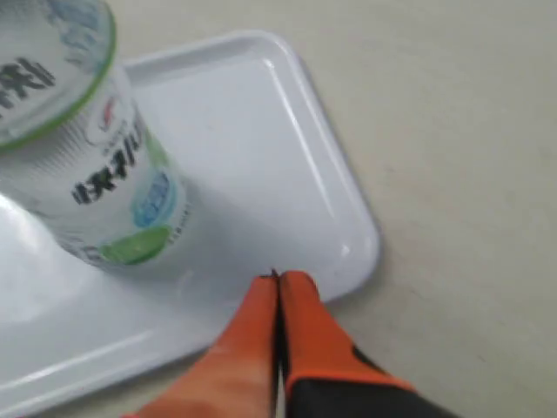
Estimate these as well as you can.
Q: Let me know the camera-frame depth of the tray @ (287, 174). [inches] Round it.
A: approximately 11 in
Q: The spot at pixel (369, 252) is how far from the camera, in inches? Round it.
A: approximately 10 in
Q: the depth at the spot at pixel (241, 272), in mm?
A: approximately 250 mm
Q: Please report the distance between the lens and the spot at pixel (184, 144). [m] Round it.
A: approximately 0.29 m
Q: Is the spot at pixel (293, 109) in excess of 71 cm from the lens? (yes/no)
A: no
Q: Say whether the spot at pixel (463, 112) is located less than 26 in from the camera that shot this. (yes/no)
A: yes
